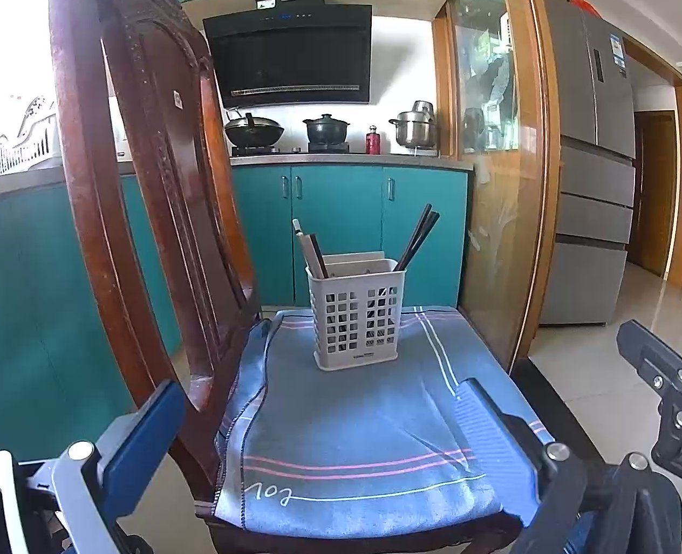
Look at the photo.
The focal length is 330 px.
camera depth of pixel column 476, row 267: 1480 mm.
lens-to-grey slotted utensil holder distance: 488 mm.
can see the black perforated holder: 0.
blue cloth (x, y): column 365, row 428
